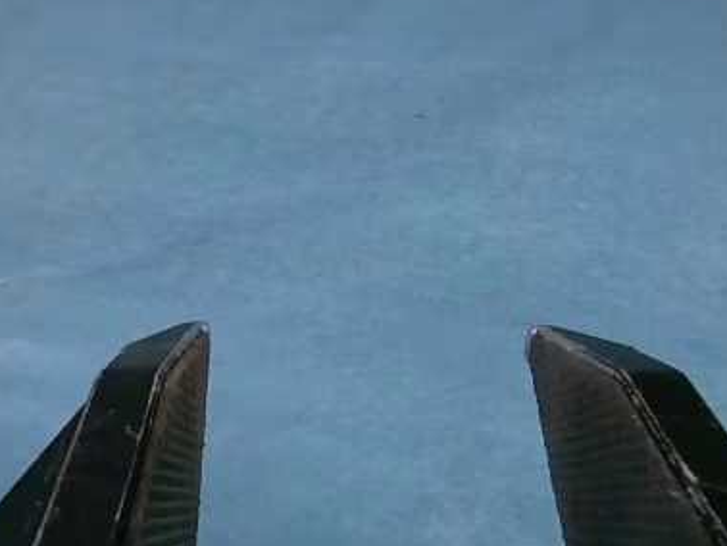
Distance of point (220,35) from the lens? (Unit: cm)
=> about 27.2 cm
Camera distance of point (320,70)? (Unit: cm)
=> about 25.5 cm
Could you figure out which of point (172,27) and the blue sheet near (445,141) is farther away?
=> point (172,27)
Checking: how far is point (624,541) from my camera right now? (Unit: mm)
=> about 80 mm
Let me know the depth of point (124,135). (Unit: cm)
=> about 24.0 cm
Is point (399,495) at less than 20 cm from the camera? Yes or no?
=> yes
